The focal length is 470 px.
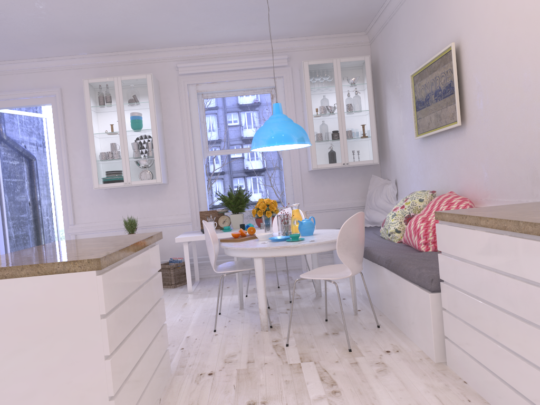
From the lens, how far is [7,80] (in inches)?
232

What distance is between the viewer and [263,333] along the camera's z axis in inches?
135

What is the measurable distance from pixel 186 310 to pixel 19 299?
2.67m

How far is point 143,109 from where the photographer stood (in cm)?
556

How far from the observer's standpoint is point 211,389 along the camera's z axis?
2.51 m

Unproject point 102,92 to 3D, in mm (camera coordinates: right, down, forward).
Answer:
(-1989, -1302, 5538)

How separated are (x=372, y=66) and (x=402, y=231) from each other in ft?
9.29

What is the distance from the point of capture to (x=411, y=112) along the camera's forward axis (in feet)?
15.6

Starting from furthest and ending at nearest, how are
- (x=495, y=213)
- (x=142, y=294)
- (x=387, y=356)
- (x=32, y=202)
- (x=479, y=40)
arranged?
(x=32, y=202)
(x=479, y=40)
(x=387, y=356)
(x=142, y=294)
(x=495, y=213)

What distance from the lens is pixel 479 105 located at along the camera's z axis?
132 inches

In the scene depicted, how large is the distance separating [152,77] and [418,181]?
3.28 meters

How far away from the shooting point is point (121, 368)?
1874mm

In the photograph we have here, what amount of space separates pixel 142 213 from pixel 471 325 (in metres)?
4.60

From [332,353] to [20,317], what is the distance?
71.3 inches

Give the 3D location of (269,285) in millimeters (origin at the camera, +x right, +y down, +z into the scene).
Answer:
(-9, 907, 5108)

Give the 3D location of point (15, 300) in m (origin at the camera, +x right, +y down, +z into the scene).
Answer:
(-0.95, 0.36, 1.74)

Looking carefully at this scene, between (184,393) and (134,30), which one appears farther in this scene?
(134,30)

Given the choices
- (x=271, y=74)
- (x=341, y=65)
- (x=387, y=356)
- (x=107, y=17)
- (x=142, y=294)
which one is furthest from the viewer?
(x=271, y=74)

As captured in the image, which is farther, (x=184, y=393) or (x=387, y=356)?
(x=387, y=356)

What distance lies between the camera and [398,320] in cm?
323

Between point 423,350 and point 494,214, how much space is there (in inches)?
43.9

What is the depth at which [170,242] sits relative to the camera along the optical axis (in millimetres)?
5999
